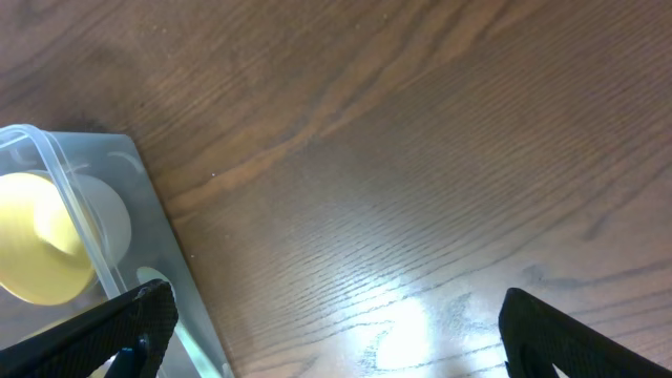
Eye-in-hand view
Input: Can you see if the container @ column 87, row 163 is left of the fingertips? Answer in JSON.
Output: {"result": true}
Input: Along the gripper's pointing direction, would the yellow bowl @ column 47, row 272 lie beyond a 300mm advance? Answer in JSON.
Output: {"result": false}
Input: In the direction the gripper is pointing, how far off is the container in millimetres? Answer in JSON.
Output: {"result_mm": 187}
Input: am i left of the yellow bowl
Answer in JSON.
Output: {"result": false}
